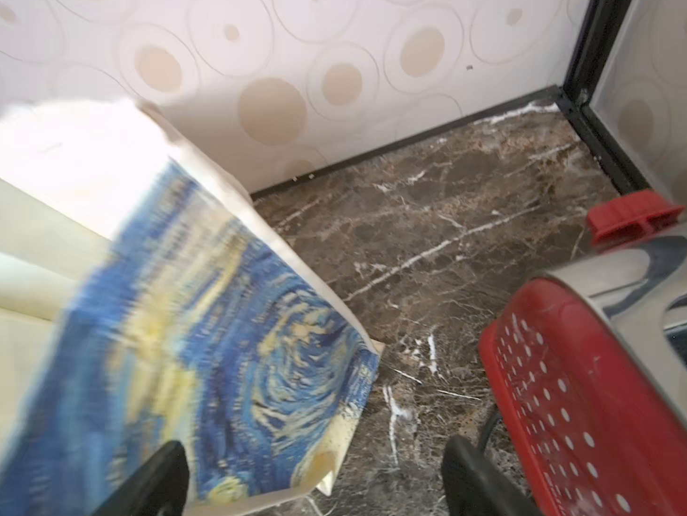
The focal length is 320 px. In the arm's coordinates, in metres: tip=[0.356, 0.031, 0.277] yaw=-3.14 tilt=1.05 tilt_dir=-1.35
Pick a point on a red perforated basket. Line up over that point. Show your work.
Red perforated basket: at (628, 487)
Going straight down, the gripper lands at: (413, 473)
Gap right in the picture ≈ 0.106 m
Gap up in the picture ≈ -0.007 m
Picture right, in the arm's axes = (cos(yaw), sin(yaw)) = (cos(-3.14), sin(-3.14)) = (-1.000, -0.002)
Picture up, in the arm's axes = (-sin(yaw), cos(yaw)) = (0.002, -1.000)
Move = gap right · picture right + gap up · picture up = 0.106 · (-1.000, -0.002) + (-0.007) · (0.002, -1.000) = (-0.106, 0.007) m
Goal = tip + move = (0.356, 0.031) + (-0.106, 0.007) = (0.250, 0.038) m
Length of the move = √((-0.106)² + 0.007²) = 0.106 m
Lined up already (within 0.02 m)? 0.106 ≥ 0.02, so no
